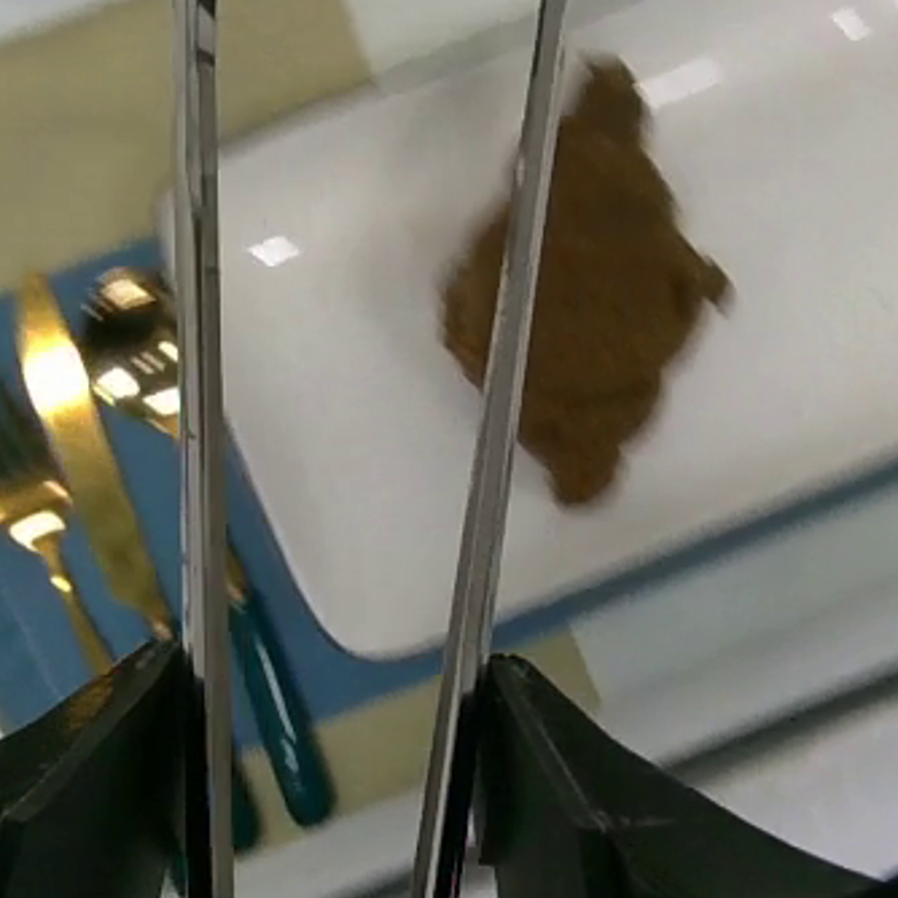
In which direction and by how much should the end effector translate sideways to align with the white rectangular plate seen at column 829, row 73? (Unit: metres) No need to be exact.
Estimate: 0.14 meters right.
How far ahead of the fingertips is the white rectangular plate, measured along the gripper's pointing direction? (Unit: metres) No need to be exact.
The white rectangular plate is 0.23 meters ahead.
